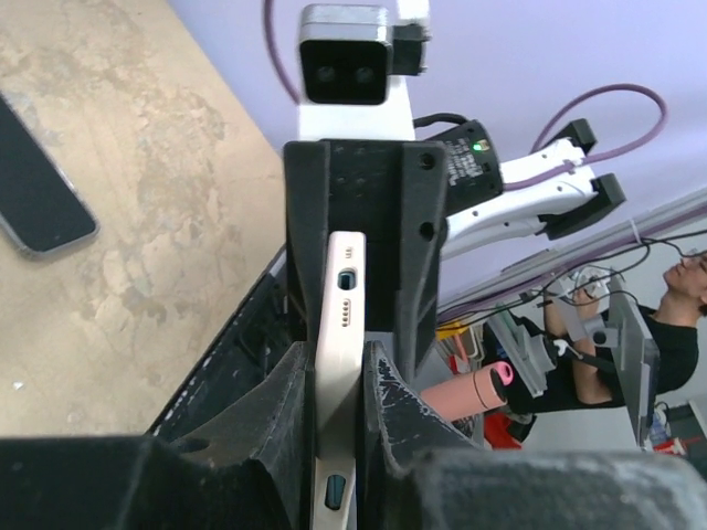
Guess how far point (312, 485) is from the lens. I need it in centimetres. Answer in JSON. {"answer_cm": 11.1}
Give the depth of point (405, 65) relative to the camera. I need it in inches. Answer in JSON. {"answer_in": 9.1}
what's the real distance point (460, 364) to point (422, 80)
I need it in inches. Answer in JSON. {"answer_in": 23.3}
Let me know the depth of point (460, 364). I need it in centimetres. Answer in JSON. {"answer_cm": 101.0}
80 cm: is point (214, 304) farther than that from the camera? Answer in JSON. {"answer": false}
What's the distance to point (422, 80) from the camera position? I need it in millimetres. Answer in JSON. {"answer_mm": 697}
